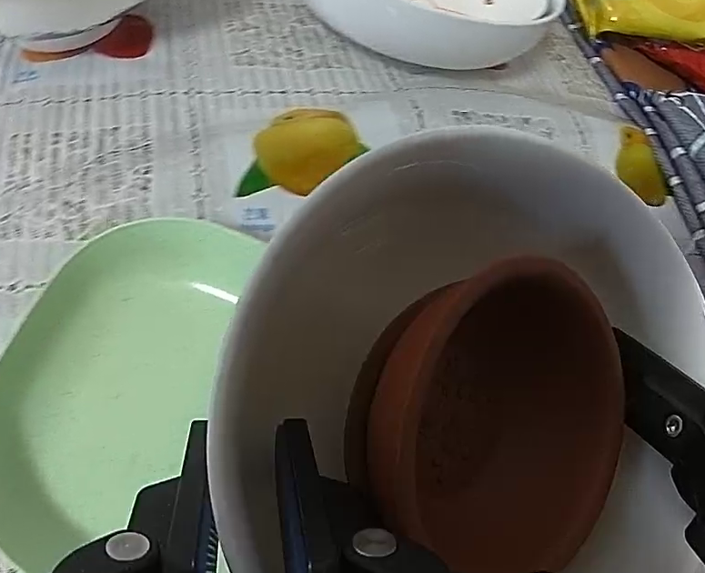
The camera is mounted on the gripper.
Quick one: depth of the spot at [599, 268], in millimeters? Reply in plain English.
From the viewpoint of this photo, the spot at [599, 268] is 134 millimeters away.
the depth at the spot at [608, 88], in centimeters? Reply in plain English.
From the lens, the spot at [608, 88] is about 40 centimeters away.
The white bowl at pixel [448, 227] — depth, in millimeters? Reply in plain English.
The camera sees the white bowl at pixel [448, 227] at a depth of 123 millimeters.
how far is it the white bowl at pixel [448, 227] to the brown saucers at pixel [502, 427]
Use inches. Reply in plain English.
Measured point to point, the white bowl at pixel [448, 227] and the brown saucers at pixel [502, 427] are 2 inches apart.
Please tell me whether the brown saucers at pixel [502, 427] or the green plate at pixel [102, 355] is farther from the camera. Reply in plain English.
When the brown saucers at pixel [502, 427] and the green plate at pixel [102, 355] are compared by camera distance, the farther is the green plate.
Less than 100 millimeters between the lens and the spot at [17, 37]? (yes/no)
no
